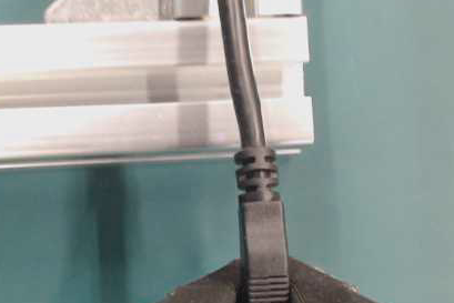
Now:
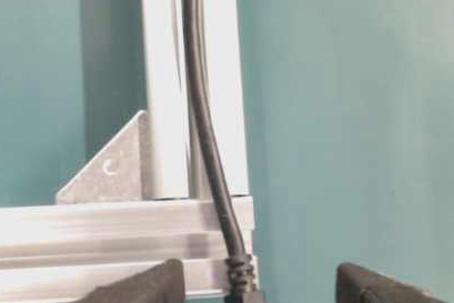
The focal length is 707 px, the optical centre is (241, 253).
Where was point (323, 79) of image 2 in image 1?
out of view
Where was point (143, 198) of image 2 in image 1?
[161, 17]
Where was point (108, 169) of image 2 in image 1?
out of view
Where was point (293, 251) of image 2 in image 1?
[352, 100]
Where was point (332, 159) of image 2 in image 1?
out of view
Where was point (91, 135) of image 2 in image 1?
out of view
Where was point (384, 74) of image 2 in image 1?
out of view
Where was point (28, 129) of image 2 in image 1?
out of view
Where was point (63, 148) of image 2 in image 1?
out of view
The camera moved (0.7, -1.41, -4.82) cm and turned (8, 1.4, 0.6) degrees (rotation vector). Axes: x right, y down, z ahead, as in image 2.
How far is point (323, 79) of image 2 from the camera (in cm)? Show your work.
Same point in image 1: out of view, so can't triangulate
Depth ≈ 25.3 cm
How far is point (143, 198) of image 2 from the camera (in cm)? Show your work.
Same point in image 1: (161, 17)
Lens distortion: small
With the camera's turn undone = (161, 17) rotated by (-8, -1.4, -0.6) degrees = (145, 123)
Parallax in y = 123 − 198 = -75 px
Pixels from centre = 123 − 253 = -130 px
Depth = (focal length × move down − pixels from centre × move ahead) / parallax = (707 × (-1.41) − (-130) × (-4.82)) / (-75) = (-996.87 − 626.6) / (-75) = -1623.47 / (-75) = 21.6 cm
